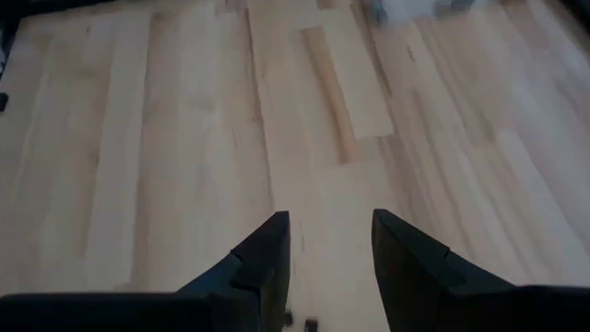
farther from camera: the spot at (274, 226) or the spot at (444, 281)? Reply in plain English.
Answer:
Of the spot at (274, 226) and the spot at (444, 281), the one sitting further away is the spot at (274, 226).
farther from camera: the spot at (399, 63) or the spot at (86, 244)? Reply in plain English.
Answer:
Of the spot at (399, 63) and the spot at (86, 244), the one sitting further away is the spot at (399, 63).
farther from camera: the spot at (172, 44) or the spot at (342, 224)? Reply in plain English.
Answer:
Of the spot at (172, 44) and the spot at (342, 224), the one sitting further away is the spot at (172, 44).
